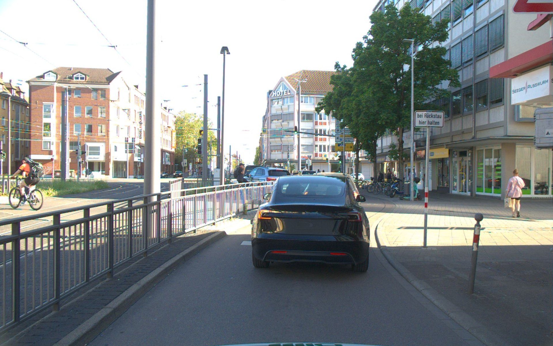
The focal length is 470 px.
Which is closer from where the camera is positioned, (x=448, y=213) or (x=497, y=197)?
(x=448, y=213)

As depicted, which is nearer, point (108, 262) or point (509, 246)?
point (108, 262)

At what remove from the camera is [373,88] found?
28.3 m

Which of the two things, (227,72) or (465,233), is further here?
(227,72)

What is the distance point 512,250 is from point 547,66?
10.7ft

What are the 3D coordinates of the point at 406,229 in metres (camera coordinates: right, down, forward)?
(3.31, 1.49, 12.22)

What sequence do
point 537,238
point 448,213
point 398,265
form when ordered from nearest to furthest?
point 398,265 < point 537,238 < point 448,213

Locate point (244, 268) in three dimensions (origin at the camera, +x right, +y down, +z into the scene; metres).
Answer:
(-0.57, 1.48, 7.34)

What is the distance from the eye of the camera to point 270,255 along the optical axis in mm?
6690

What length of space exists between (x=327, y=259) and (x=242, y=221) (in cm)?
649

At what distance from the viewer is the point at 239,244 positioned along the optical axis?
9.64 metres

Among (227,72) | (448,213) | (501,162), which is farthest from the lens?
(501,162)

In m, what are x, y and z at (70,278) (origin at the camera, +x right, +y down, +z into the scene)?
(-2.17, 1.06, 4.79)

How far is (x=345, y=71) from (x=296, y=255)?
39279mm

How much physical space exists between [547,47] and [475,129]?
2299cm

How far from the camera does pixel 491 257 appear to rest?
8.24 meters

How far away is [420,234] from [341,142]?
3825 centimetres

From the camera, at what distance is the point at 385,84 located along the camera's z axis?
30.7 metres

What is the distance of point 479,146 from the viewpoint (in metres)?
28.8

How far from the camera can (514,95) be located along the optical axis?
922 cm

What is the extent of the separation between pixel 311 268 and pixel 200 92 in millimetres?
22537

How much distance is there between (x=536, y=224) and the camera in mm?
14251

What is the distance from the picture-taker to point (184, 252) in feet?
26.3
